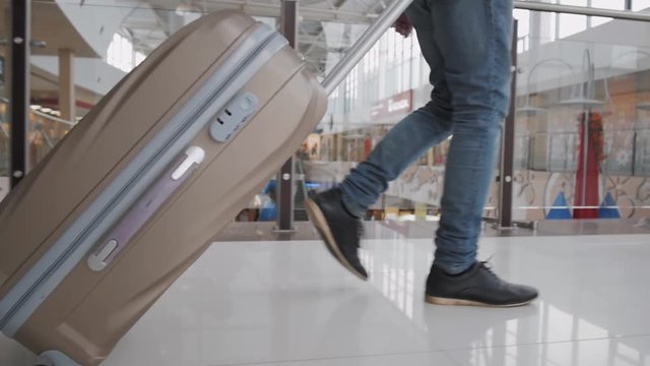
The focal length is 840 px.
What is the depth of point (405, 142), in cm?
212.7
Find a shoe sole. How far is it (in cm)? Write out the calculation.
Pixel: (470, 302)
Edges: (425, 300), (532, 301)
Size in pixels = √((532 − 425)² + (301 − 300)²) = 107 px
True size ≈ 25.5 cm
Depth = focal length × true size / size in pixels = 840 × 25.5 / 107 = 200.2 cm
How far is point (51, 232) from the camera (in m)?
1.429
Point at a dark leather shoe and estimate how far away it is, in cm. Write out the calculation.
Pixel: (475, 289)
Edges: (427, 284), (536, 294)
Size in pixels = √((536 − 427)² + (294 − 284)²) = 109 px
True size ≈ 25.9 cm
Depth = focal length × true size / size in pixels = 840 × 25.9 / 109 = 199.6 cm
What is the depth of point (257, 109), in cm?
151.4
